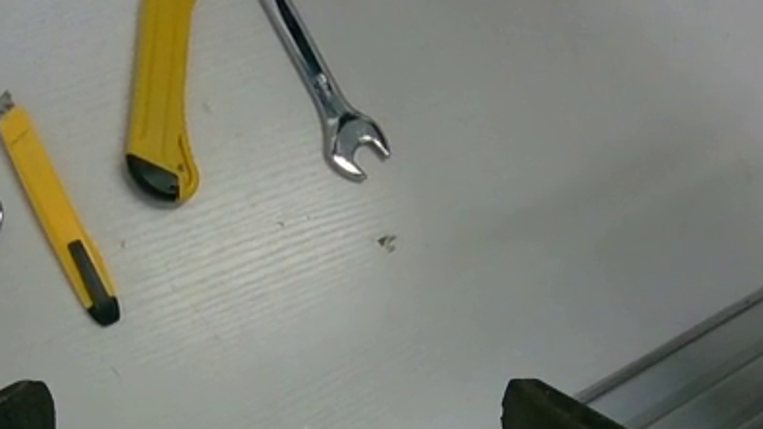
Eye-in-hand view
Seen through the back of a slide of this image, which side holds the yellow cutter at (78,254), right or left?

right

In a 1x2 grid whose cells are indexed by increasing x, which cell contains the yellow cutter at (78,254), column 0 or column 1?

column 0

